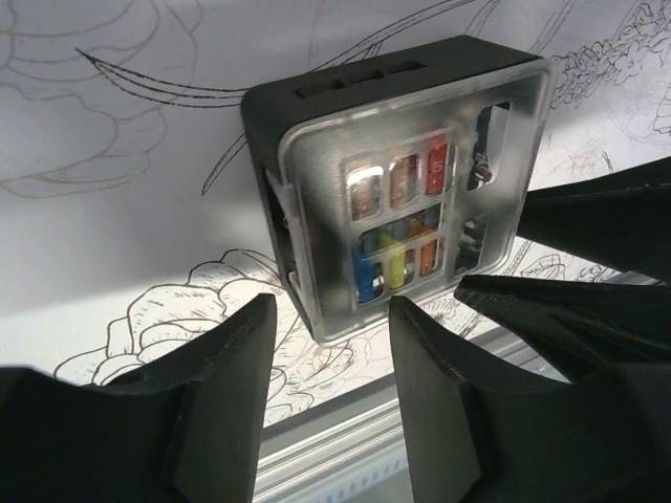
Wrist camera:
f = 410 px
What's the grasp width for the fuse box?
The fuse box: about 3.6 inches.
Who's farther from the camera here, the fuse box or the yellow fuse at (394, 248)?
My answer is the yellow fuse.
